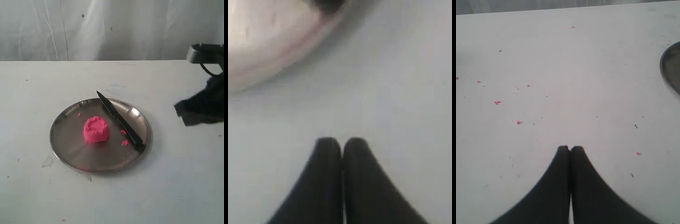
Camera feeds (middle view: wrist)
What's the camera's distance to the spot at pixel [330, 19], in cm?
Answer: 28.2cm
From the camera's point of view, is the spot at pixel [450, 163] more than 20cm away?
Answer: Yes
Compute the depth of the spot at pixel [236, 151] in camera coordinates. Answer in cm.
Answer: 30.1cm
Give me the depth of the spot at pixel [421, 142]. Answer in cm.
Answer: 27.5cm
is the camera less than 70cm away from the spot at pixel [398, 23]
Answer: Yes
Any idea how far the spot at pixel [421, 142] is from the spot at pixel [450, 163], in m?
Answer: 0.021m
